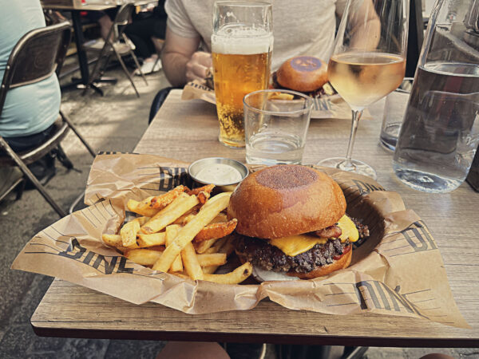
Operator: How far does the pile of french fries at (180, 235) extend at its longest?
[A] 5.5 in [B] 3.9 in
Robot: A
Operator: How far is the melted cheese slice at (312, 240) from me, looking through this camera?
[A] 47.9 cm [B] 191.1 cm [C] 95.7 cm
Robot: A
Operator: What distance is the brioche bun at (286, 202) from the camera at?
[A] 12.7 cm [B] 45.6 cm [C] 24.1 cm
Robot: B
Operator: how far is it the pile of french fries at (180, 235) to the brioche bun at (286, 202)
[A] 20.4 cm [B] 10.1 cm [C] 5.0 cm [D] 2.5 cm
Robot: B
